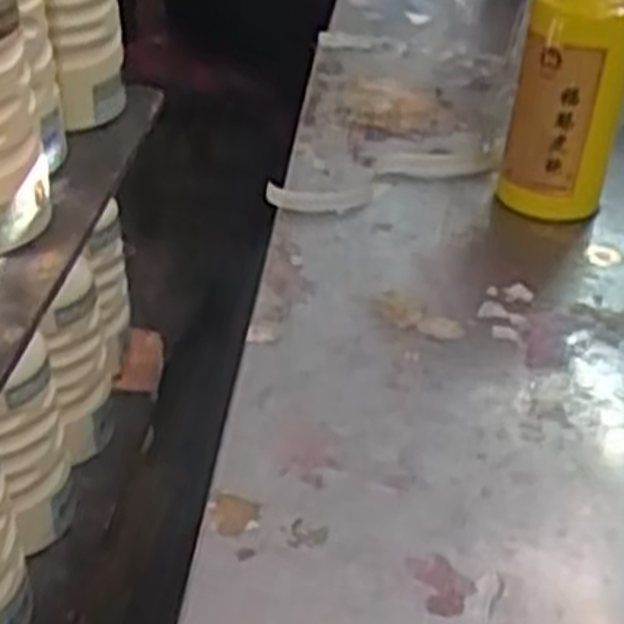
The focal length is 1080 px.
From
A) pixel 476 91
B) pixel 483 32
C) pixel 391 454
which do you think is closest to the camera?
pixel 391 454

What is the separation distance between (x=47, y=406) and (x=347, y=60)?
419 mm

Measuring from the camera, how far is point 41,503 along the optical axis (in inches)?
31.89

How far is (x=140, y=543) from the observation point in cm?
106.8

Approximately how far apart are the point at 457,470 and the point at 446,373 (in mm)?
85

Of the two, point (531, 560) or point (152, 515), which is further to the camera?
point (152, 515)

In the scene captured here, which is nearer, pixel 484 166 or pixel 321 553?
pixel 321 553

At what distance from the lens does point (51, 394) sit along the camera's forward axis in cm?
82.6

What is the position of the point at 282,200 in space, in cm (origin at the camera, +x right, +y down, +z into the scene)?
(-2.3, -8.3, 81.2)

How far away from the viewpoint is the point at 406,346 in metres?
0.69

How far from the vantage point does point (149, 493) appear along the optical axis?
1.10 meters

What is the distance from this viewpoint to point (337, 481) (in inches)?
22.66

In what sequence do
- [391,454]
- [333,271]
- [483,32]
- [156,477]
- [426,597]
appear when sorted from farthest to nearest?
[483,32] → [156,477] → [333,271] → [391,454] → [426,597]

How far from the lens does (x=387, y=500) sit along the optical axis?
22.50 inches

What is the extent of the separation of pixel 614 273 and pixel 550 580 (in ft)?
1.06

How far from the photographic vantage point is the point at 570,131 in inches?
30.91

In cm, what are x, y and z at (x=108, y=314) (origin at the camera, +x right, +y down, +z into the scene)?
(-18.1, 0.2, 95.0)

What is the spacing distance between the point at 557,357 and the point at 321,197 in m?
0.23

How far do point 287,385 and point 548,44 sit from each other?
11.79 inches

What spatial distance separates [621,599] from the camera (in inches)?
21.25

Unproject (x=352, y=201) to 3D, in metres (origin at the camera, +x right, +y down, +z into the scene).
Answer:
(0.030, -0.083, 0.835)

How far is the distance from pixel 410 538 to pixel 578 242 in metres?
0.36
